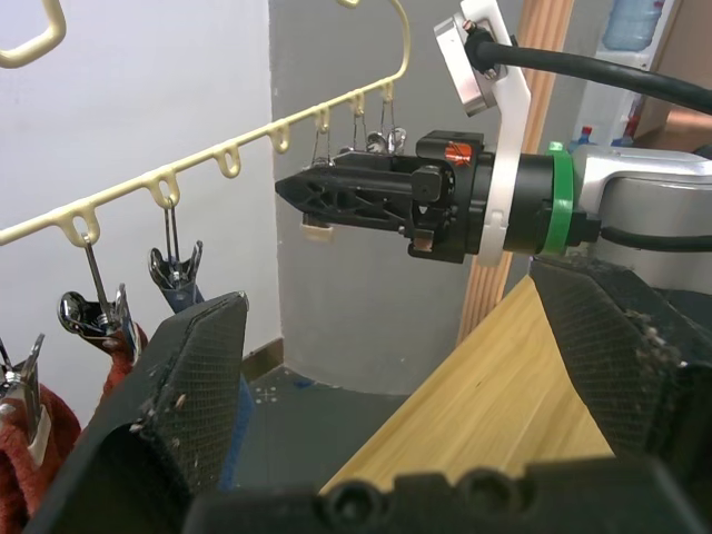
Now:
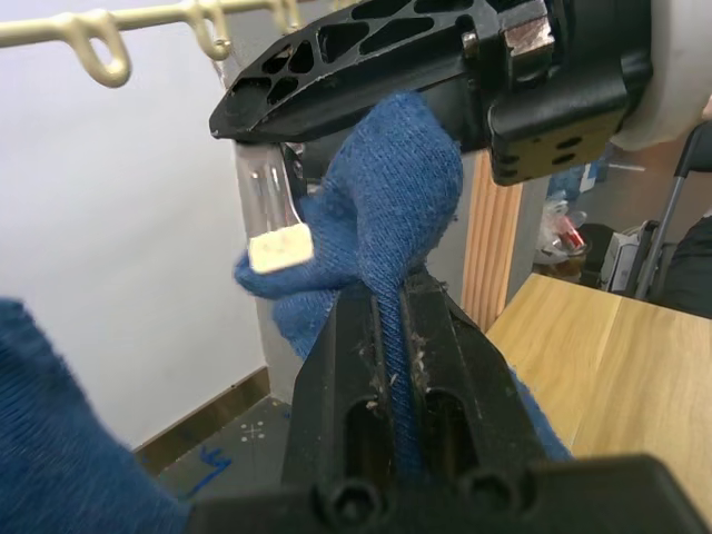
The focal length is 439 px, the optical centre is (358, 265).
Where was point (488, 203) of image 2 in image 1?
hidden
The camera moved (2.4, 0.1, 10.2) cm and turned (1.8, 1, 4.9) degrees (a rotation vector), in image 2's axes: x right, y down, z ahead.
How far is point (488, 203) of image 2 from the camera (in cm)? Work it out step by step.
Match in image 1: hidden, so can't triangulate
Estimated depth ~ 39.9 cm
